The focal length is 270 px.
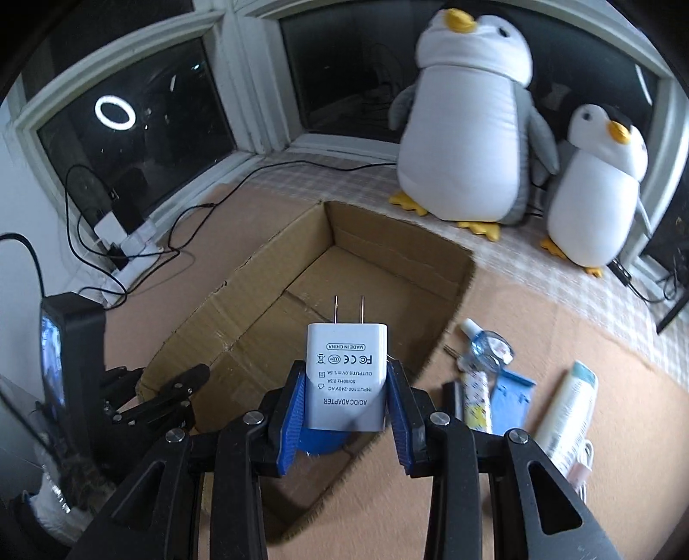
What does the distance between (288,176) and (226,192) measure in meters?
0.122

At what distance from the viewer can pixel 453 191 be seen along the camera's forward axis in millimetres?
266

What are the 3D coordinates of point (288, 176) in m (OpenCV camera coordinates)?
(-0.104, -0.221, 0.439)

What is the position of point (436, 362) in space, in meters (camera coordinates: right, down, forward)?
(0.077, 0.054, 0.214)

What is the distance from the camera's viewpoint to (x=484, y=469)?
6.0cm

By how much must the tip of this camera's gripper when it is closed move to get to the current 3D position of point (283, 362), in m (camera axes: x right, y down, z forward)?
(-0.056, 0.019, 0.099)

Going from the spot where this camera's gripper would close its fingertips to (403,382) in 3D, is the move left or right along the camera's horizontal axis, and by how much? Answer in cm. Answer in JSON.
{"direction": "right", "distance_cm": 2.1}

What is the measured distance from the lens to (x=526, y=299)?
23.4 cm

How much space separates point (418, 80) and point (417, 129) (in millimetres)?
66

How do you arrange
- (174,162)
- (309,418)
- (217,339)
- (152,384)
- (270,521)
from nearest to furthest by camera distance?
(309,418)
(270,521)
(152,384)
(217,339)
(174,162)

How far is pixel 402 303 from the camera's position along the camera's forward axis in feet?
0.808

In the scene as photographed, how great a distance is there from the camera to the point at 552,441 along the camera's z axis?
0.133 m

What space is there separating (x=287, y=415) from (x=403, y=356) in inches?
6.05

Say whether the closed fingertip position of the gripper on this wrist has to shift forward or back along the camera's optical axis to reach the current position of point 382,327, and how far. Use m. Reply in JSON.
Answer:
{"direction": "back", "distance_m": 0.021}

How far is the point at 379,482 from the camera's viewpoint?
16.4 centimetres

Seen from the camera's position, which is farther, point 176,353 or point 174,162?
point 174,162

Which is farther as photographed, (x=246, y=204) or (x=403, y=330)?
(x=246, y=204)

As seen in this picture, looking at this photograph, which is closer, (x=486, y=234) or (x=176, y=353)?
(x=176, y=353)

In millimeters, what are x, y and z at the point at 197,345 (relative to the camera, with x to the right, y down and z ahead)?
(-133, 42, 209)

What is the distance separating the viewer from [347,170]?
42.0 cm

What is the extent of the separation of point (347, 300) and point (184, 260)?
10.27 inches

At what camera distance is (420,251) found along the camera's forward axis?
232 mm

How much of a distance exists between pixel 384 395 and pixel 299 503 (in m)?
0.137

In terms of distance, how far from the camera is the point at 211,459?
0.198ft

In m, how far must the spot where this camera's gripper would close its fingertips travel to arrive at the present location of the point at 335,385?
0.029

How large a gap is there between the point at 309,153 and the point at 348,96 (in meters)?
0.145

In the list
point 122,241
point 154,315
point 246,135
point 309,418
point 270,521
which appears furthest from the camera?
point 246,135
